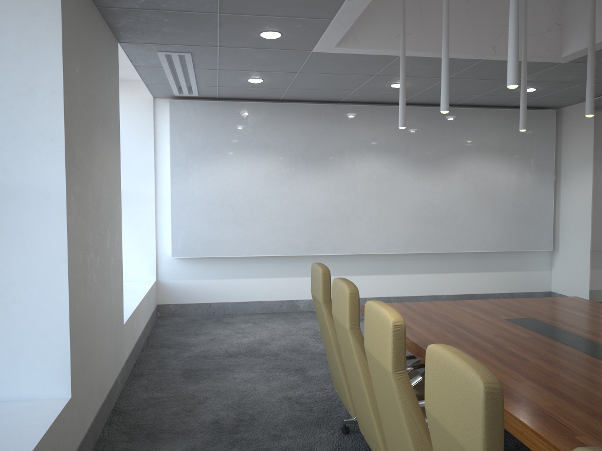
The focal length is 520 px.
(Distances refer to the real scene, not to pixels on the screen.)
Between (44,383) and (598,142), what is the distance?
27.5ft

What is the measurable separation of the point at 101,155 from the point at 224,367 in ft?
9.13

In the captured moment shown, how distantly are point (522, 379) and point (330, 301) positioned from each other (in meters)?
1.44

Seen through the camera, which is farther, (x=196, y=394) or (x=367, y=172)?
(x=367, y=172)

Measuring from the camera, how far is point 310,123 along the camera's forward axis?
845cm

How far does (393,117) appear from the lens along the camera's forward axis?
8.67 m

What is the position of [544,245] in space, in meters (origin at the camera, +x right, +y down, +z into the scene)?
(4.31, 0.36, 9.23)

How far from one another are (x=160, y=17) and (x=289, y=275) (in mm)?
5066

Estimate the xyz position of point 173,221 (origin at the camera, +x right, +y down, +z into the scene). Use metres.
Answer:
(-2.00, -0.07, 8.19)

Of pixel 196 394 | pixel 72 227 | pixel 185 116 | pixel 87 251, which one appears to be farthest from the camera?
pixel 185 116

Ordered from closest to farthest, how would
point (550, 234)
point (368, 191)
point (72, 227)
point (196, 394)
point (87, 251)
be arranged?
point (72, 227) → point (87, 251) → point (196, 394) → point (368, 191) → point (550, 234)

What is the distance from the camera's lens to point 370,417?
3128 mm

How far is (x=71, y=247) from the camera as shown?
351 cm

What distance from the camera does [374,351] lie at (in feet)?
8.40

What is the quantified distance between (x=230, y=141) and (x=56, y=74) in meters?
4.95

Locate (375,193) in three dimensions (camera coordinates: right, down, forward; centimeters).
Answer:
(125, -53, 869)

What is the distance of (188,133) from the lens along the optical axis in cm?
816

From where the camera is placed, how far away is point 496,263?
9.33 m

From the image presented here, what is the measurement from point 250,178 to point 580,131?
5573mm

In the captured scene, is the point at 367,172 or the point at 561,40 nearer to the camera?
the point at 561,40

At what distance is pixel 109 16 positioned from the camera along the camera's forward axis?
4.52 meters

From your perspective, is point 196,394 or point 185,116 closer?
point 196,394

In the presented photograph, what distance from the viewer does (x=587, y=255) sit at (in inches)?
339
